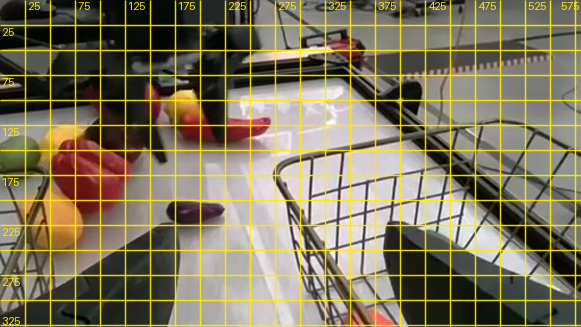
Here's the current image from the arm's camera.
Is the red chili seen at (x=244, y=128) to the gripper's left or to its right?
Left

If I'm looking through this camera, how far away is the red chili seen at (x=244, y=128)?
53.2 cm

